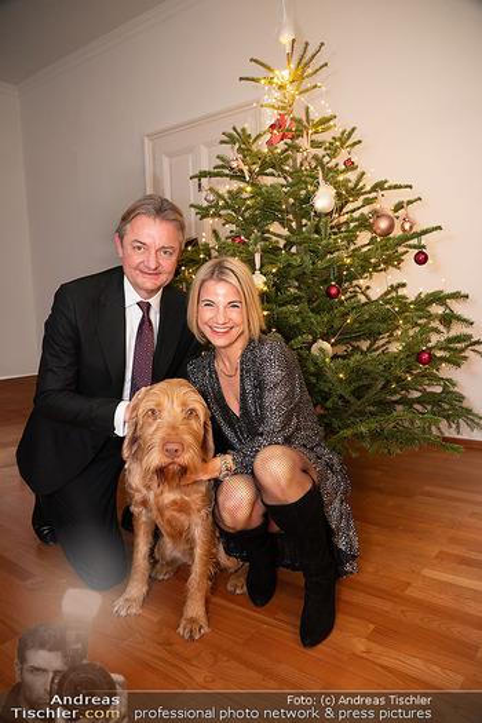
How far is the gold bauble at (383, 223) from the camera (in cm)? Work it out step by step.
Edges: (383, 210), (383, 237)
Physical size ≈ 15.1 cm
Size in the image = 237 − 210 = 27 px
Focal length ≈ 490 px
Depth = focal length × physical size / size in the image = 490 × 15.1 / 27 = 274.0 cm
